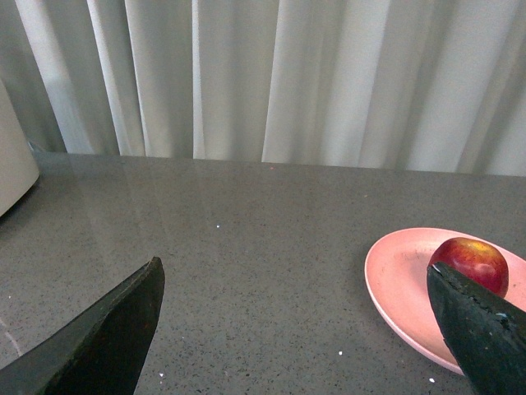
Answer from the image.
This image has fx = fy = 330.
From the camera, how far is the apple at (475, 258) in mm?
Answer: Depth: 356 millimeters.
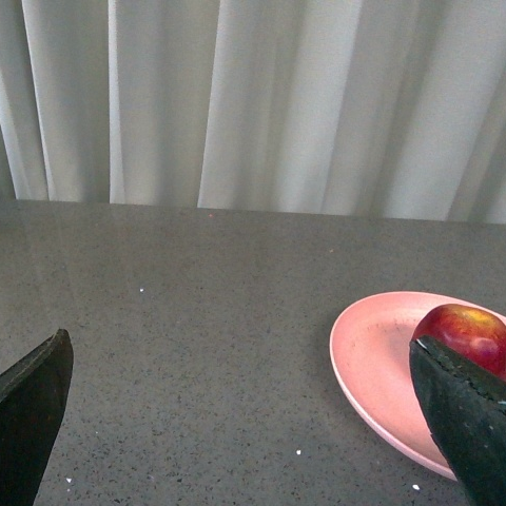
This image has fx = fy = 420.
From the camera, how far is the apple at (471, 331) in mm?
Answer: Depth: 355 millimeters.
